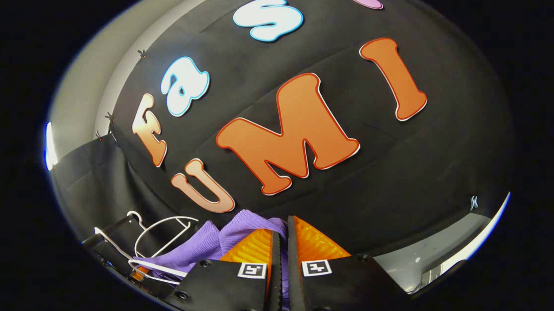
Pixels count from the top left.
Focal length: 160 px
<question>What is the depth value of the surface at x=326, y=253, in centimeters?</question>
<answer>Approximately 7.8 cm.</answer>
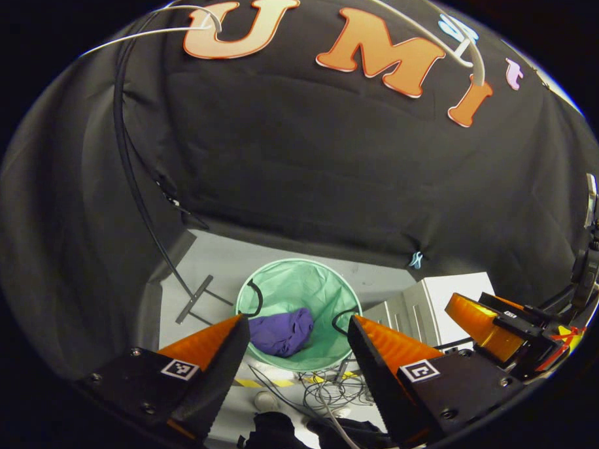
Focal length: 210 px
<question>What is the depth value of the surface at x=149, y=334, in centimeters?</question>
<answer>Approximately 63.8 cm.</answer>
